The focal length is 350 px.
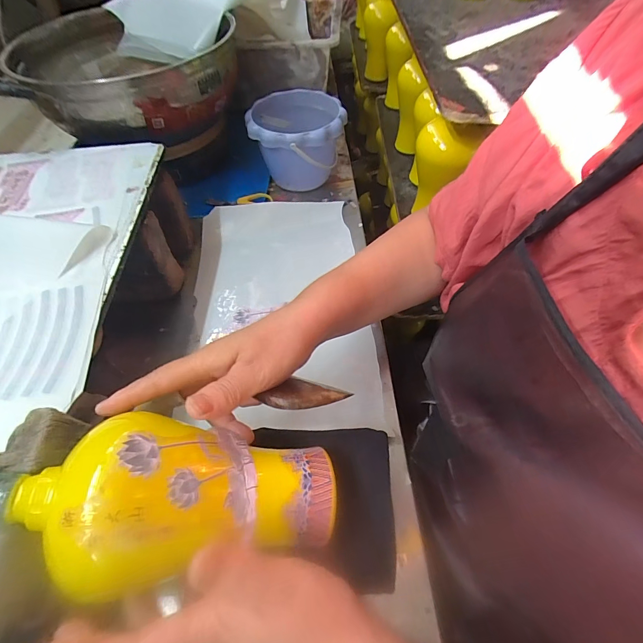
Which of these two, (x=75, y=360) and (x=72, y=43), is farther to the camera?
(x=72, y=43)

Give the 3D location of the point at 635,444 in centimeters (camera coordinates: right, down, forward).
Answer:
(14.3, 5.6, 15.7)

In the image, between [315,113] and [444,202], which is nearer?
[444,202]

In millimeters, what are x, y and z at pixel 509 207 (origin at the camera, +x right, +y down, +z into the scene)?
(134, -81, 246)

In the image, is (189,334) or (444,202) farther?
(189,334)

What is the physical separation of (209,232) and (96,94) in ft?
0.691

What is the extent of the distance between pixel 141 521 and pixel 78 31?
76.2cm

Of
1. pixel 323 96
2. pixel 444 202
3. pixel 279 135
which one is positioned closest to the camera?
pixel 444 202

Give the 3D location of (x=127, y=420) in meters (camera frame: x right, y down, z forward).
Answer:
(-0.129, 0.066, 0.230)

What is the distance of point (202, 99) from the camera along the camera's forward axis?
0.495m

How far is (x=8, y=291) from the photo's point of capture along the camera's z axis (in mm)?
330

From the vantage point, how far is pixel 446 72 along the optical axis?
1.701ft

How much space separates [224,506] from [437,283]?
0.285m

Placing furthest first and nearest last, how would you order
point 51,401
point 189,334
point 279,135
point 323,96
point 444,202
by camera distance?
point 323,96
point 279,135
point 189,334
point 444,202
point 51,401

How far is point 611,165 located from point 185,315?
0.445 m

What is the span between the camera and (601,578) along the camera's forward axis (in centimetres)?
18.6

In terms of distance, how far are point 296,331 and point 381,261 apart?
12.3 centimetres

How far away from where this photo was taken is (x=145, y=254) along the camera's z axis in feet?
1.339

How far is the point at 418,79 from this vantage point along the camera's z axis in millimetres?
676

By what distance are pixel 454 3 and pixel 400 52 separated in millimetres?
147

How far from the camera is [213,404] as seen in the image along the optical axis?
0.728 ft

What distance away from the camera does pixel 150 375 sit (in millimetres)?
246

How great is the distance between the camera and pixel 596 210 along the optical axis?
192 millimetres
